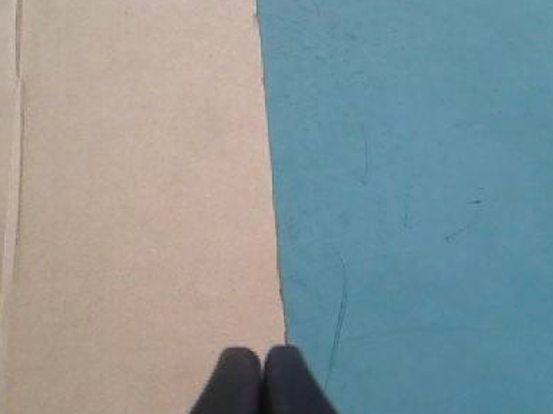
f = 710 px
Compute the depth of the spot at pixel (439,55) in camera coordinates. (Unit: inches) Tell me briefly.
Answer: Somewhere near 11.8 in.
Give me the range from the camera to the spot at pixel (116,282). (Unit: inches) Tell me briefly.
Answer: Estimated at 10.0 in.
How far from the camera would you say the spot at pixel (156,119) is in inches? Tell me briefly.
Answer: That's 11.1 in.
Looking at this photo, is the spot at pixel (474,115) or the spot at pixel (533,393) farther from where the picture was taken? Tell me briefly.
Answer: The spot at pixel (474,115) is further away.
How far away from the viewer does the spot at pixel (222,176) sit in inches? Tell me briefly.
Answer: Estimated at 10.8 in.
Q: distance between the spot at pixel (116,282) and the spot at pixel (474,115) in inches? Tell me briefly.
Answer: I'd say 6.1 in.
